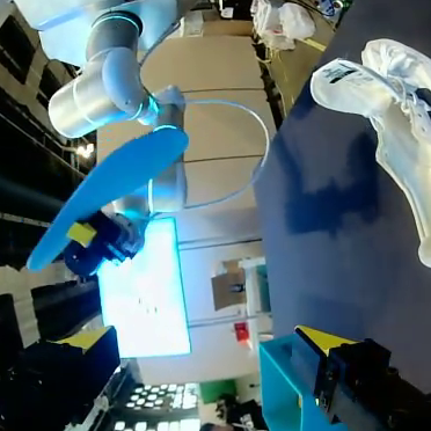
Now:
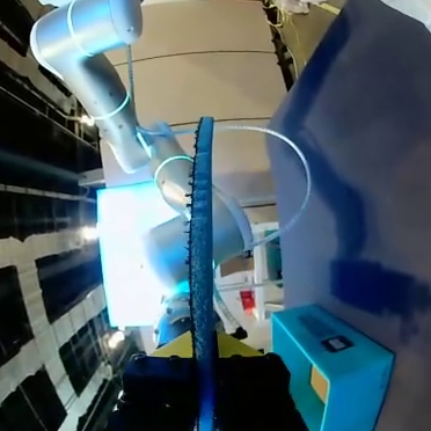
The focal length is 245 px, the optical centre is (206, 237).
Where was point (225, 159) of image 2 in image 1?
[219, 198]
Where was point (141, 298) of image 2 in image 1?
[139, 330]
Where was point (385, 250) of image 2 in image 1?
[349, 286]
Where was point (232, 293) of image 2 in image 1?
[226, 326]
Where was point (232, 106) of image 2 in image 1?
[223, 144]
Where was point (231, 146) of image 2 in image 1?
[223, 187]
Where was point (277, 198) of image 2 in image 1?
[263, 234]
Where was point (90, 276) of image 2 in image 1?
[86, 308]
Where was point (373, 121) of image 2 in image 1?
[338, 177]
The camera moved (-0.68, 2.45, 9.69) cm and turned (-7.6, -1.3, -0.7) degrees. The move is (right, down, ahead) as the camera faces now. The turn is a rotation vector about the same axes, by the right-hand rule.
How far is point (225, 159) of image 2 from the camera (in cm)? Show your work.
Match in image 1: (219, 198)
Lens distortion: small
Corrected for the turn = (219, 198) rotated by (7.6, 1.3, 0.7) degrees = (226, 164)
Parallax in y = 164 - 159 = 5 px, too small to triangulate
Depth by eye ~ 205.3 cm
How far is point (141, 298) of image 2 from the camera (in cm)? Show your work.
Match in image 1: (139, 330)
Lens distortion: too large to triangulate
Depth by eye ~ 167.1 cm
